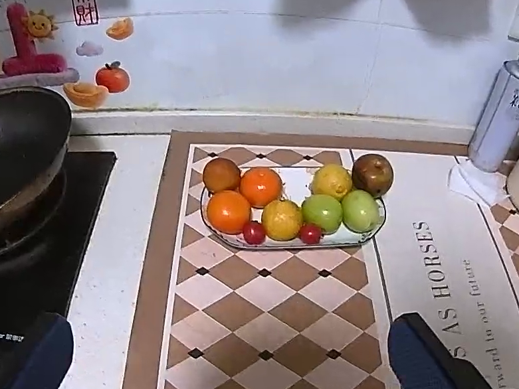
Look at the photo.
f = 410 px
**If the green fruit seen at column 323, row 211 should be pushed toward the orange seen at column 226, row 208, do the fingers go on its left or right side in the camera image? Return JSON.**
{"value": "right"}

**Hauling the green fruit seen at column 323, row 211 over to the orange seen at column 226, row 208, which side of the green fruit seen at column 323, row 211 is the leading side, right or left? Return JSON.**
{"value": "left"}

